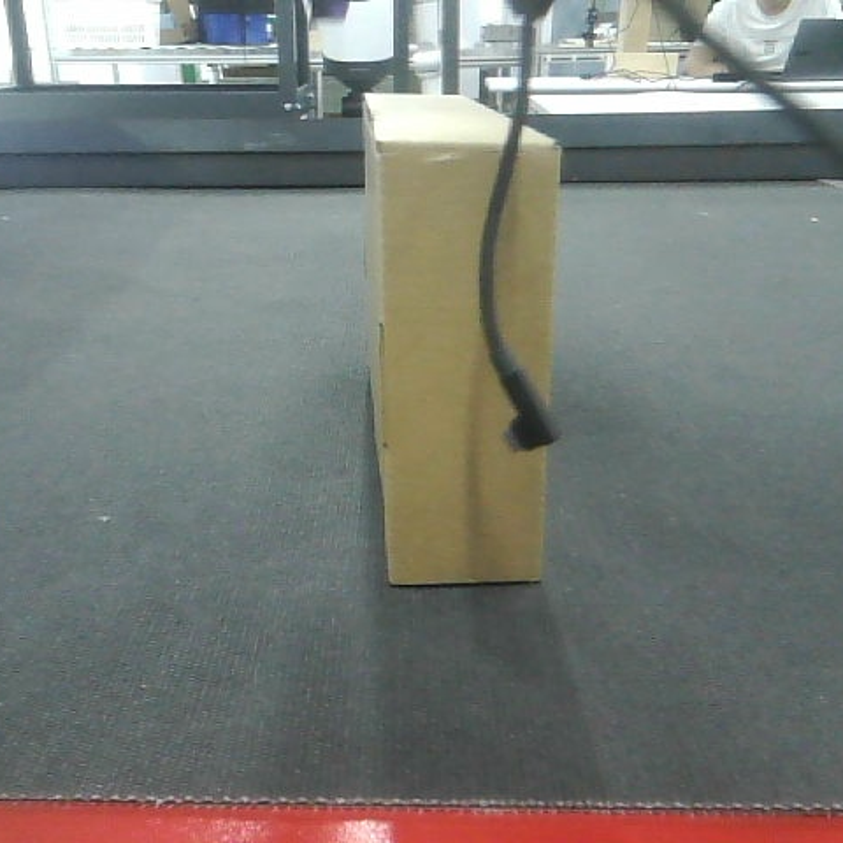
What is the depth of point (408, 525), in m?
0.297
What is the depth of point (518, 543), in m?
0.298
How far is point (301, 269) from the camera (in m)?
0.746
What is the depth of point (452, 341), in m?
0.272
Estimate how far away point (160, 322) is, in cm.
62.6
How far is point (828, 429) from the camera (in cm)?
43.4
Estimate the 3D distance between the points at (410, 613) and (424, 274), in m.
0.118
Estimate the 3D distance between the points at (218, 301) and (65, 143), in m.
0.511
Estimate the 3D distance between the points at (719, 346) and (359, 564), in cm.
32.6
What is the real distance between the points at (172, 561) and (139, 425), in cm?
13.9
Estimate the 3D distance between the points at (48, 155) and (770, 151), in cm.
86.2
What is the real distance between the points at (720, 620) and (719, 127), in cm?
84.2
